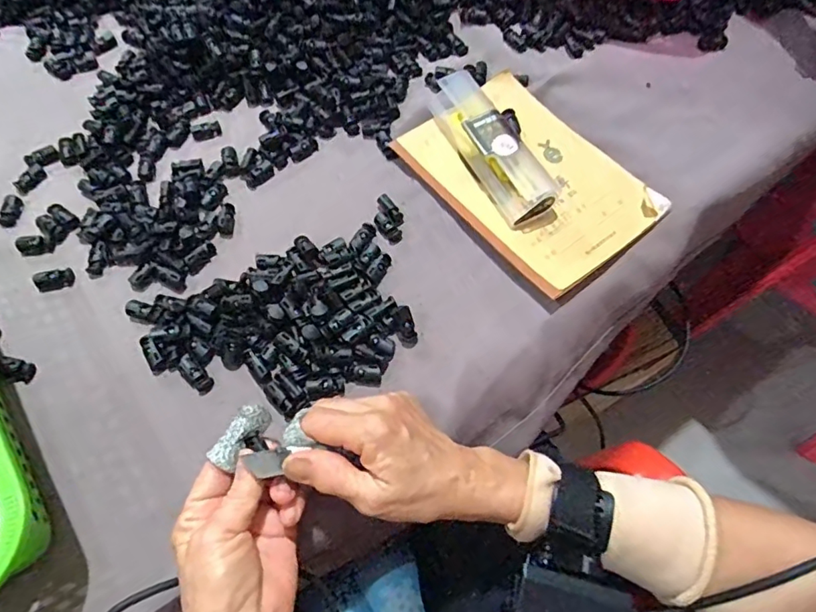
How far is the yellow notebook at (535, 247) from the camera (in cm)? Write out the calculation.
Edges: (425, 121), (589, 276)
Physical span ≈ 20.0 cm
Span in the image = √((589 − 425)² + (276 − 121)²) = 226 px
Focal length ≈ 510 px
Depth = focal length × physical span / span in the image = 510 × 20.0 / 226 = 45.1 cm
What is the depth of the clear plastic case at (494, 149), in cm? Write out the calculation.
Edges: (442, 77), (539, 215)
Physical span ≈ 14.8 cm
Span in the image = √((539 − 442)² + (215 − 77)²) = 169 px
Depth = focal length × physical span / span in the image = 510 × 14.8 / 169 = 44.7 cm
